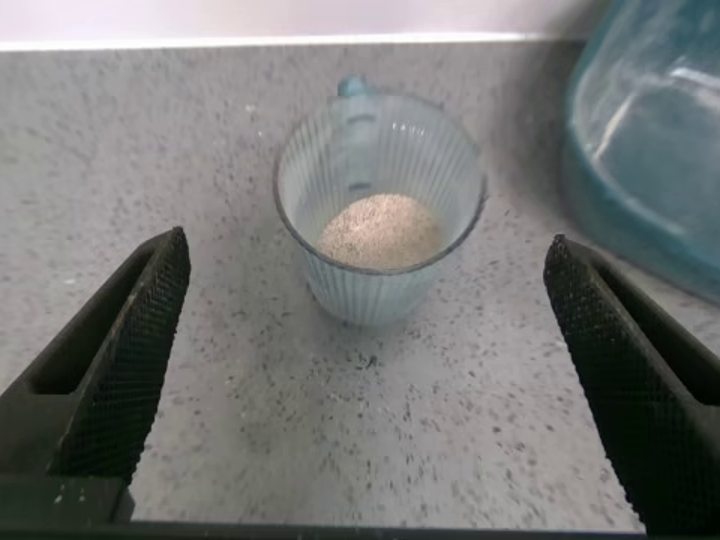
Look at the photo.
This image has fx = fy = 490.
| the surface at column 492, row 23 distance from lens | 0.353 meters. |
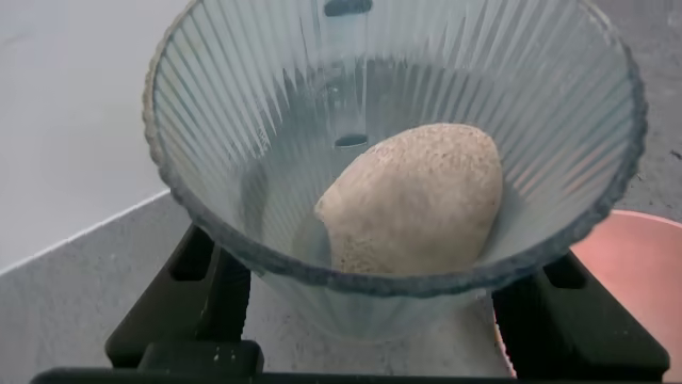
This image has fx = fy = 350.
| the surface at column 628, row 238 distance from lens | 0.221 meters. |
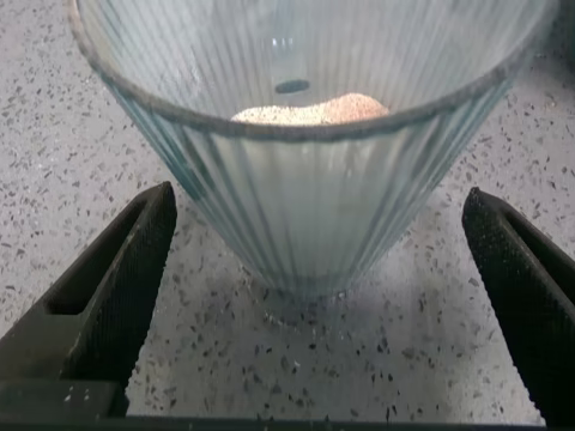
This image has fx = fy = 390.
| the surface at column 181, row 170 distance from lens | 0.073 meters. |
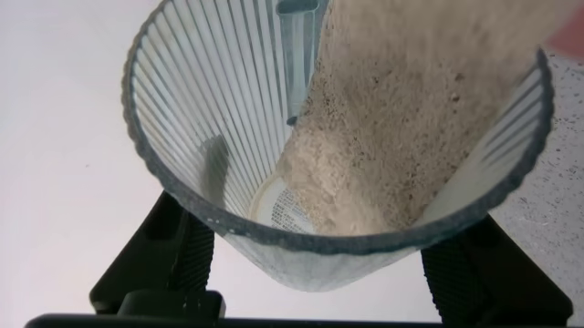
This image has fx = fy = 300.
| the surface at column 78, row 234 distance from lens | 0.417 meters. |
